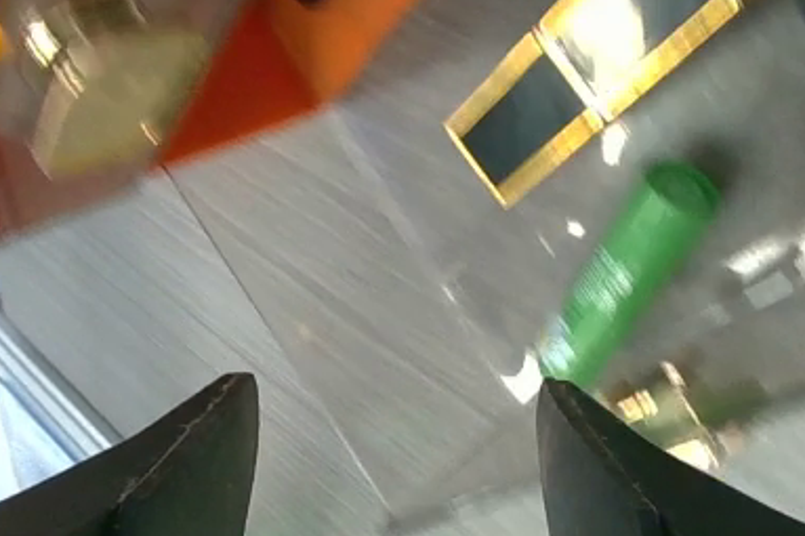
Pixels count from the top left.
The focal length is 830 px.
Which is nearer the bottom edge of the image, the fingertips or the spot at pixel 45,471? The spot at pixel 45,471.
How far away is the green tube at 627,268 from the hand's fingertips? 71 mm.
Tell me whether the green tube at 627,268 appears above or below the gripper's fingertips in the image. Above.
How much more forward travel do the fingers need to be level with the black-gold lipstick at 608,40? 66 mm.
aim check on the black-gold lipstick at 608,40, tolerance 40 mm Nope.
